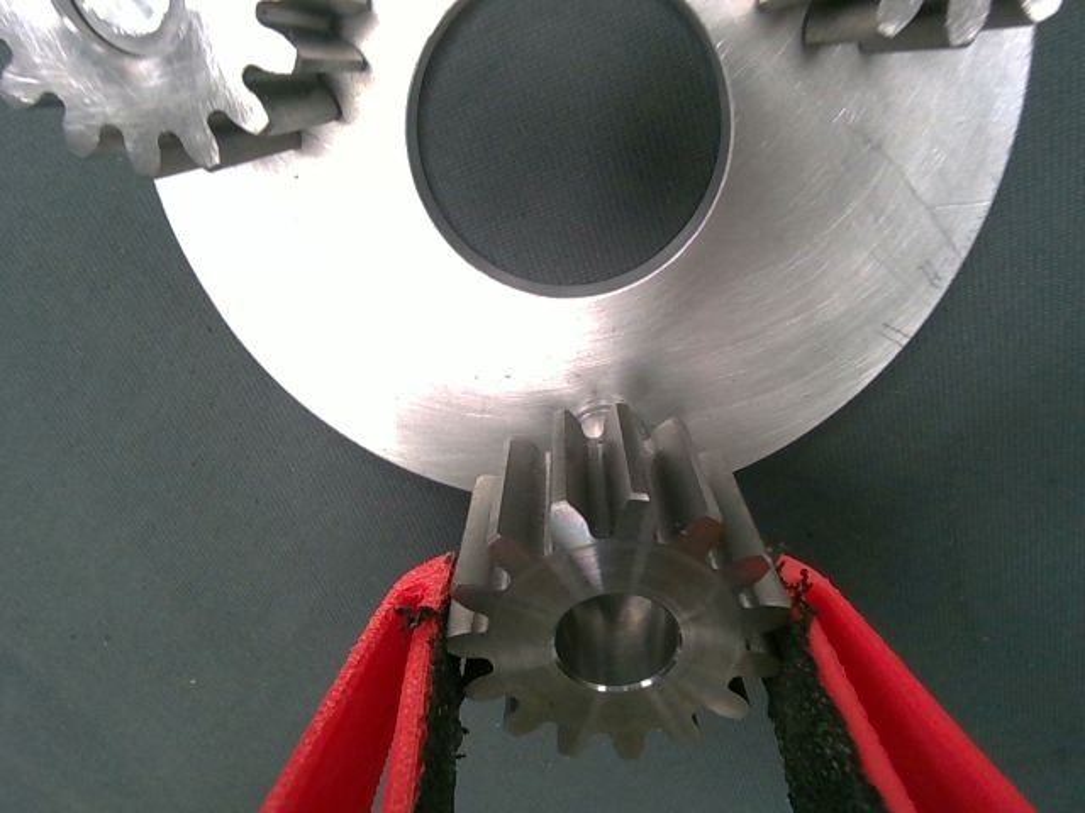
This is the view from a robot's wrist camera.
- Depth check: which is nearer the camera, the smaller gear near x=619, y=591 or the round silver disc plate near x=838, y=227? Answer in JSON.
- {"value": "smaller gear"}
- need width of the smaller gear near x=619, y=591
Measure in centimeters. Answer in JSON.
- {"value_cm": 4.0}
